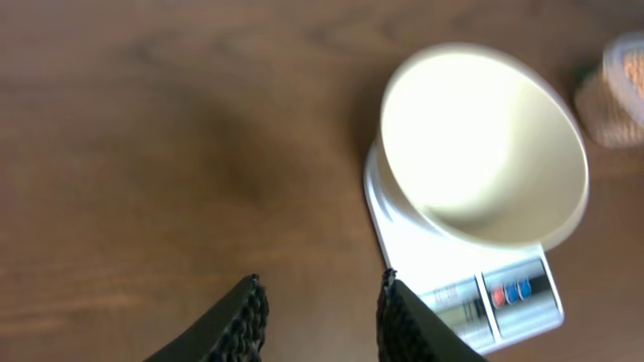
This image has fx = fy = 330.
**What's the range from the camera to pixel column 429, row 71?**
27.4 cm.

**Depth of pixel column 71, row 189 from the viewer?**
28.3 cm.

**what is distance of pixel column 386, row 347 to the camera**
8.8 cm.

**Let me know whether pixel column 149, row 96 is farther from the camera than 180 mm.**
Yes.

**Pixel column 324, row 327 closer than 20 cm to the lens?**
No.

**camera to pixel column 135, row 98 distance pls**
32.3 cm.

